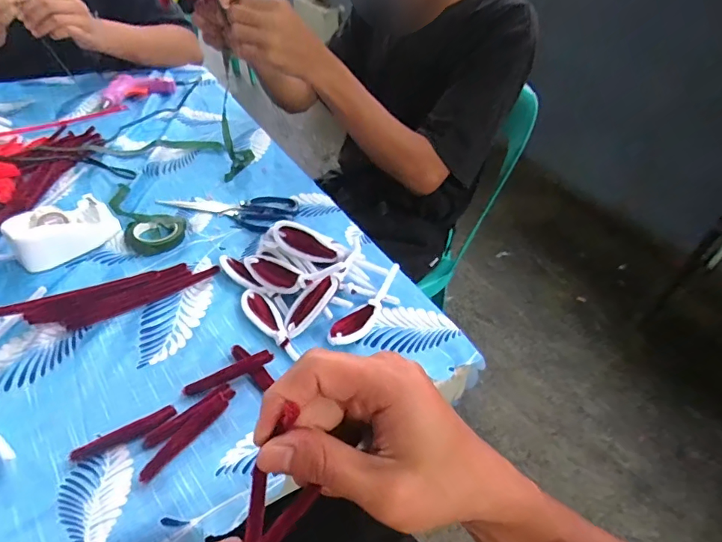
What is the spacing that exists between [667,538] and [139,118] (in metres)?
1.380

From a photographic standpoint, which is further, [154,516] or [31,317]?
[31,317]

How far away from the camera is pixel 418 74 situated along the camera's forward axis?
0.801 m

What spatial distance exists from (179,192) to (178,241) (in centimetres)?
11.1

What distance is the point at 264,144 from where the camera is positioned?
28.88 inches

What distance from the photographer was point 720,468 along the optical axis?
1.180 meters

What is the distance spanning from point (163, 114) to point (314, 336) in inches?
22.13

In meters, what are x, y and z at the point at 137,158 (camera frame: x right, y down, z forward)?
(-0.332, -0.167, 0.657)

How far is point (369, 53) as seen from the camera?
2.824 feet

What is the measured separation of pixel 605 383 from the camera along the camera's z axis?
1290 millimetres

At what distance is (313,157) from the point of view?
2207 millimetres

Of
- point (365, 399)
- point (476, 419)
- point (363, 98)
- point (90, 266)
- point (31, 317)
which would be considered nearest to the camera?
point (365, 399)

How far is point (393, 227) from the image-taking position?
2.943 feet

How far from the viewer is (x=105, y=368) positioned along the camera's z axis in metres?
0.383

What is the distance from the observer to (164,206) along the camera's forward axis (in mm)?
574

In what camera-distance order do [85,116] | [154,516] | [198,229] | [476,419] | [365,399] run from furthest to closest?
[476,419] → [85,116] → [198,229] → [154,516] → [365,399]

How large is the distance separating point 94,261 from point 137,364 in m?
0.157

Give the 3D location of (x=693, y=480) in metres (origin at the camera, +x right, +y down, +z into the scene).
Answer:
(0.834, 0.527, 1.119)

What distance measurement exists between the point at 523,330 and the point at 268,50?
3.918 ft

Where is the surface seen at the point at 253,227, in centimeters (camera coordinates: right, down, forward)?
(-13.3, -5.3, 54.7)

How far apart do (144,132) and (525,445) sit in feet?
3.692

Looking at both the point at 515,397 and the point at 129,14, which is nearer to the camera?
the point at 129,14

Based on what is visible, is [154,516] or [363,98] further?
[363,98]
